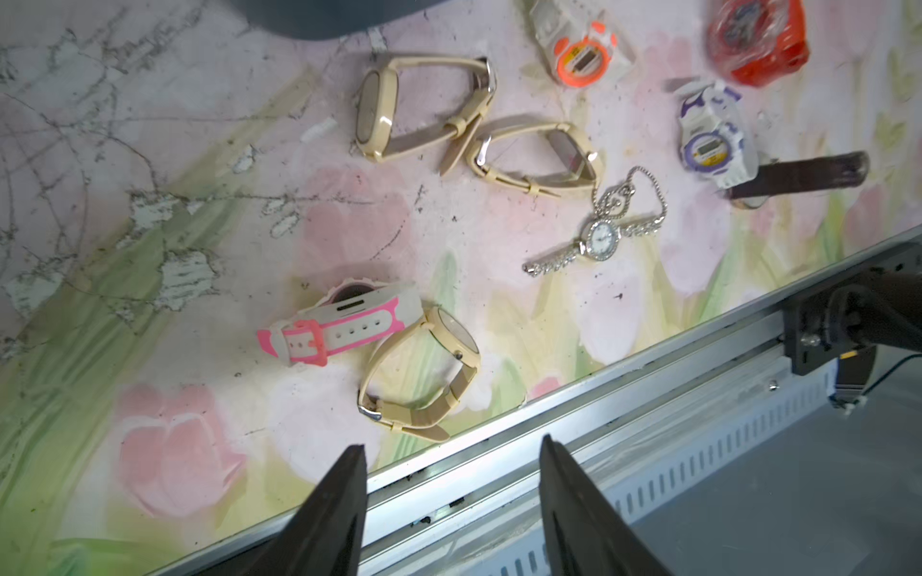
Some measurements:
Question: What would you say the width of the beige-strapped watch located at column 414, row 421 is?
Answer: 5.5 cm

